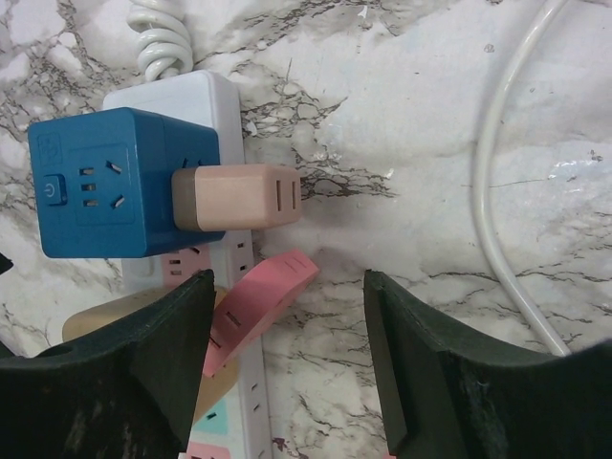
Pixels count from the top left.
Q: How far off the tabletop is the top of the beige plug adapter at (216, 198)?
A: 0.075 meters
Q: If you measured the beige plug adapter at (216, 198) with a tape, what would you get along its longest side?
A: 0.054 meters
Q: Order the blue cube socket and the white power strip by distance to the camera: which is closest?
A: the blue cube socket
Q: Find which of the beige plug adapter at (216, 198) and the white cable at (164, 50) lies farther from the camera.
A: the white cable
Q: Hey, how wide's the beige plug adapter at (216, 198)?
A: 0.025 meters
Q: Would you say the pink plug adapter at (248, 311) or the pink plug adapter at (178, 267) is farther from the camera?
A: the pink plug adapter at (178, 267)
